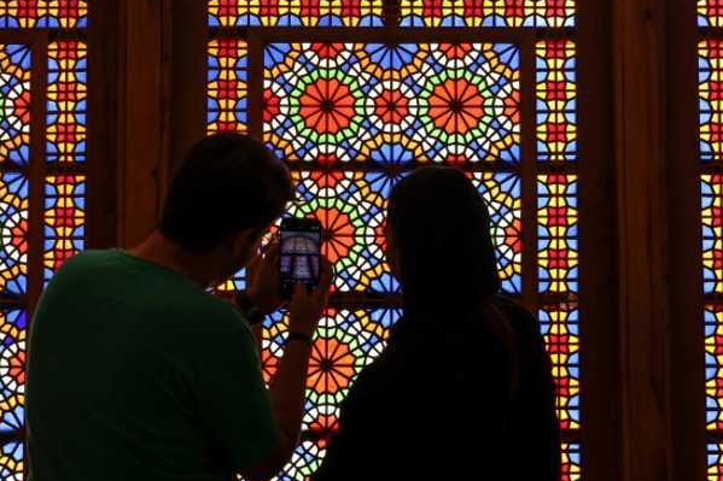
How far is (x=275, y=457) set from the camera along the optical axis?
1.91 metres

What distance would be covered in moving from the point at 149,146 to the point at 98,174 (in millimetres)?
158

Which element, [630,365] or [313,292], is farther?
[630,365]

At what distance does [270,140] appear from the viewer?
369cm

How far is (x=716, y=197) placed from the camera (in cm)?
366

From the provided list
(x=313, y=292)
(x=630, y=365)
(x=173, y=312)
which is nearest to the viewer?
(x=173, y=312)

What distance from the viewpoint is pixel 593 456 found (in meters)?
3.61

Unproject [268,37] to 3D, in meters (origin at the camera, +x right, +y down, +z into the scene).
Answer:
(-0.22, -0.47, 3.71)

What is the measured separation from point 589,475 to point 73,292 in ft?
6.51

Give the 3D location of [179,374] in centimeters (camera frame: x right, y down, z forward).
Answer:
(-21, 16, 185)

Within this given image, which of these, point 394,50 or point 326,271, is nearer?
point 326,271

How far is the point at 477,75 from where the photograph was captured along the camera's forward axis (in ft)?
12.1

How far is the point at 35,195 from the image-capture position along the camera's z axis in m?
3.66

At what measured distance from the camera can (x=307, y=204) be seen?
144 inches

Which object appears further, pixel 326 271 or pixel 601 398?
pixel 601 398

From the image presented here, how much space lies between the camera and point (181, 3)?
3.72 m

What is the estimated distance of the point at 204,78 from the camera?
370 cm

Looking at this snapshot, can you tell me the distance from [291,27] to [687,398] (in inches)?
49.2

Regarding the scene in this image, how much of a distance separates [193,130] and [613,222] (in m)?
0.99

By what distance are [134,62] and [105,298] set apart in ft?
6.05

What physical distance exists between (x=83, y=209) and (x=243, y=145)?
1.77 metres

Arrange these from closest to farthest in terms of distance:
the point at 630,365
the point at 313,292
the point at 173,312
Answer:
the point at 173,312
the point at 313,292
the point at 630,365

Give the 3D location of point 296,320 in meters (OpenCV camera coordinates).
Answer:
(-0.09, 0.11, 2.14)
